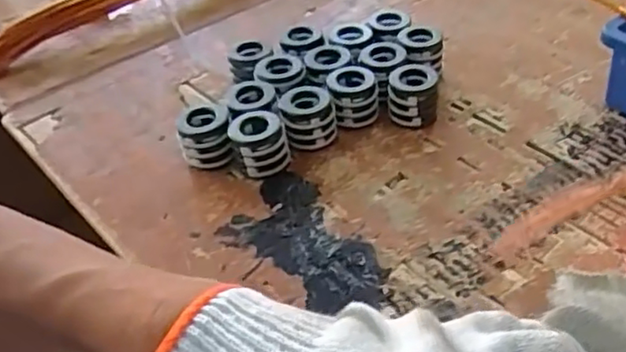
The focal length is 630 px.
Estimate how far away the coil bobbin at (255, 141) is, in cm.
55.3
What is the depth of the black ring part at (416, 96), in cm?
59.5
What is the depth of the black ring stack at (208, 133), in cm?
56.8
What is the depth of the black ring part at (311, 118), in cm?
57.3
